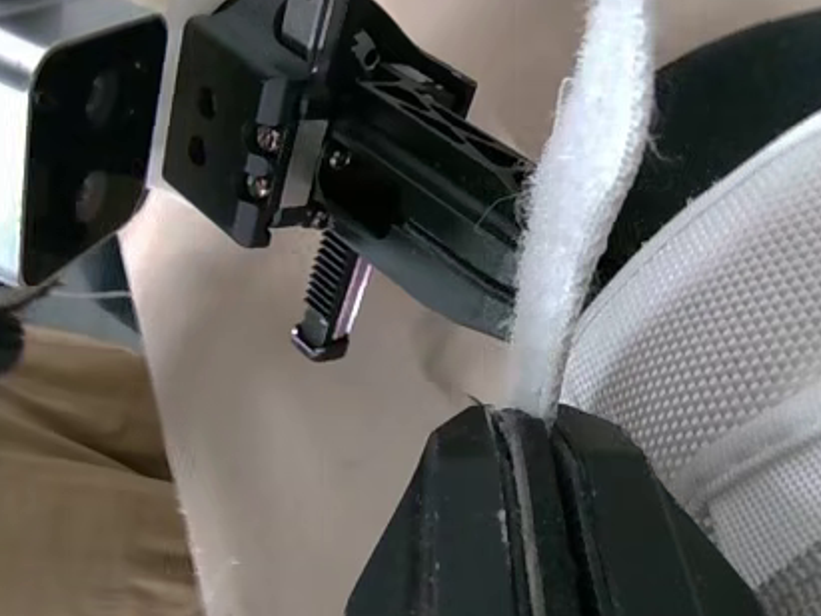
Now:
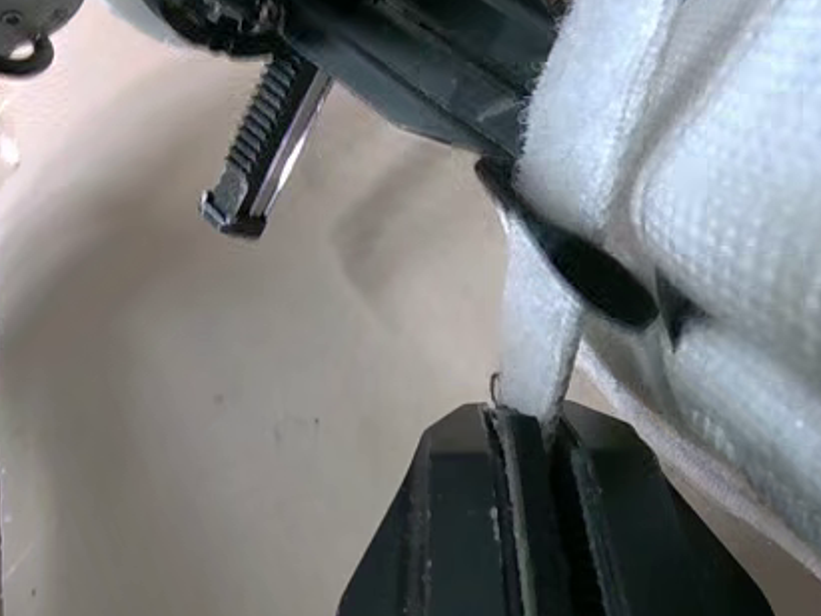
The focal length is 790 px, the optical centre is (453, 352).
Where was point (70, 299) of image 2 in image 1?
[212, 347]
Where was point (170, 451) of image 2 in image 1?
[312, 505]
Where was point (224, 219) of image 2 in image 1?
[314, 349]
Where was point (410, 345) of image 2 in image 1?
hidden
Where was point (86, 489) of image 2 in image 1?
[254, 529]
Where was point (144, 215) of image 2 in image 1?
[258, 270]
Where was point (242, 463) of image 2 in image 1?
[369, 525]
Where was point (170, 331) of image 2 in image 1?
[296, 391]
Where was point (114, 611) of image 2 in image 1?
out of view
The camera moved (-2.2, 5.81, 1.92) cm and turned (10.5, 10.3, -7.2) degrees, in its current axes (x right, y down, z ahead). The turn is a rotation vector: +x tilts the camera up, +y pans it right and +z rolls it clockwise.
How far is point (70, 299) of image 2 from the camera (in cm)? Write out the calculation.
Match in image 1: (212, 347)
Lens distortion: small
Corrected for the turn = (212, 347) rotated by (-10.5, -10.3, 7.2) degrees = (35, 456)
Parallax in y = 456 - 299 = 157 px
Pixels from centre = 456 - 352 = 104 px
Depth = (focal length × move down - pixels from centre × move ahead) / parallax = (790 × 5.81 - 104 × 1.92) / 157 = (4589.9 - 199.68) / 157 = 4390.22 / 157 = 28.0 cm
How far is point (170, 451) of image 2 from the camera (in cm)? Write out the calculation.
Match in image 1: (312, 505)
Lens distortion: small
Corrected for the turn = (312, 505) rotated by (-10.5, -10.3, 7.2) degrees = (116, 645)
Parallax in y = 645 - 451 = 194 px
Pixels from centre = 645 - 352 = 293 px
Depth = (focal length × move down - pixels from centre × move ahead) / parallax = (790 × 5.81 - 293 × 1.92) / 194 = (4589.9 - 562.56) / 194 = 4027.34 / 194 = 20.8 cm
